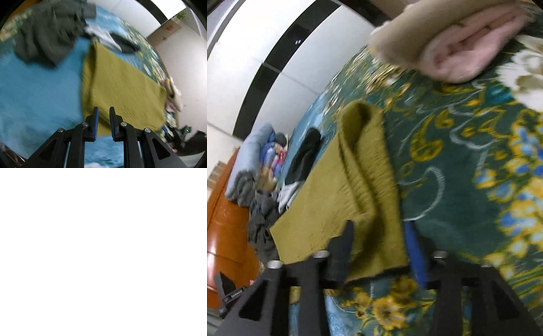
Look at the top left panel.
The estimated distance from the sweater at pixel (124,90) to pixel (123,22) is 124.4 cm.
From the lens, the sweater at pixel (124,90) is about 19.8 cm away.
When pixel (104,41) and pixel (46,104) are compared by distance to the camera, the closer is pixel (46,104).
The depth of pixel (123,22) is 86.8 cm.
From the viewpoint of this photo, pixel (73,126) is 14.5 cm away.
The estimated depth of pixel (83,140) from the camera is 5.9 cm.
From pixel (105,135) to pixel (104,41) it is 34.4 cm.
